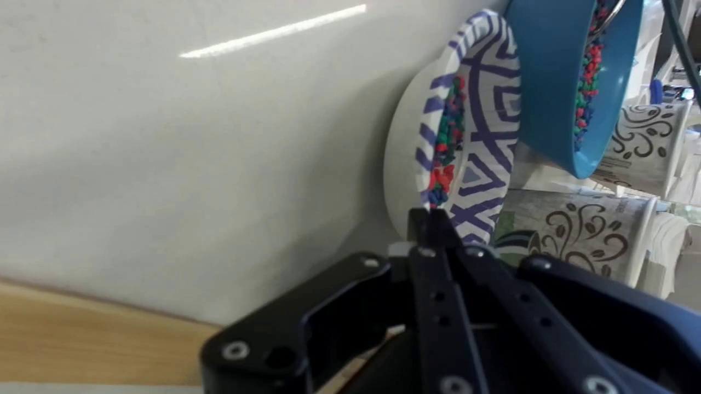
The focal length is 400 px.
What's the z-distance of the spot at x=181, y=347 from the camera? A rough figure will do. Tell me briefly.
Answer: About 14 centimeters from the camera.
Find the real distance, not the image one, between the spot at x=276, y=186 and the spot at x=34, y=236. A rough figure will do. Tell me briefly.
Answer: ~8 centimeters
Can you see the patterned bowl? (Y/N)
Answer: Y.
